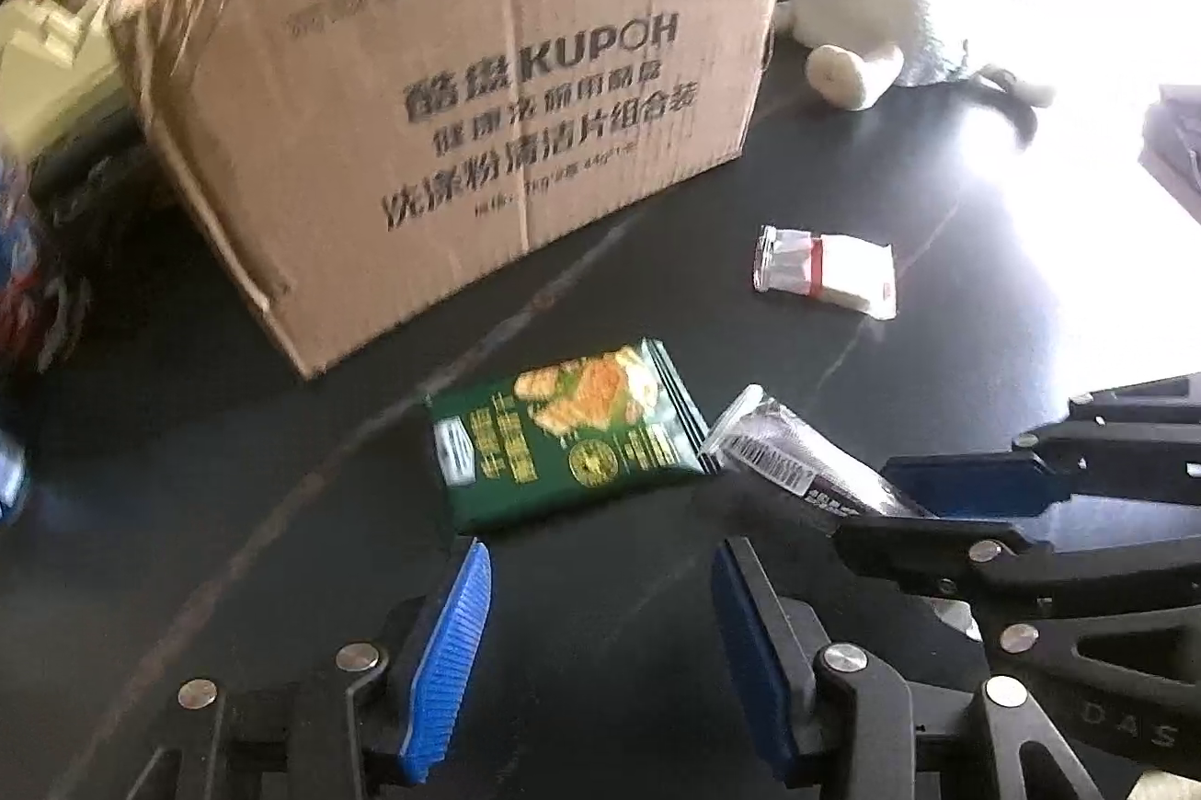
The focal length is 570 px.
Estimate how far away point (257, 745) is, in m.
0.058
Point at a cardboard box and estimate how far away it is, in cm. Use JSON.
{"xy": [394, 84], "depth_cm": 12.9}
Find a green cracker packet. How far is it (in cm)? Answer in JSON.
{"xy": [573, 432], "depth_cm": 17.4}
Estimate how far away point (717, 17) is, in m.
0.177
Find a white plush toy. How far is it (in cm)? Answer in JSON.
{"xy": [880, 17], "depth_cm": 28.8}
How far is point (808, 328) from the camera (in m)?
0.210
